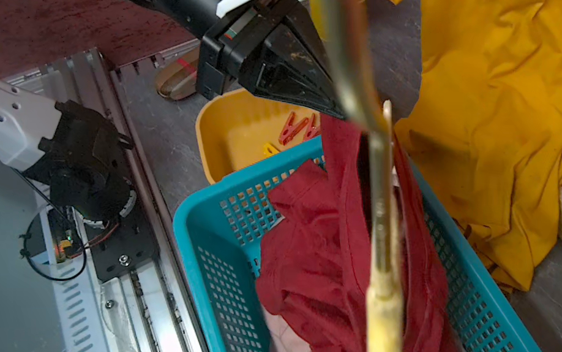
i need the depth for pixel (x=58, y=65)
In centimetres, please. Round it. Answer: 80 centimetres.
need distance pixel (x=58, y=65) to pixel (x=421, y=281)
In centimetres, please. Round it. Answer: 70 centimetres.
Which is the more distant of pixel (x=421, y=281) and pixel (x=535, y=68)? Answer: Pixel (x=535, y=68).
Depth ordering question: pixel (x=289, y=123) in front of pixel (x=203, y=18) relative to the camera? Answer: No.
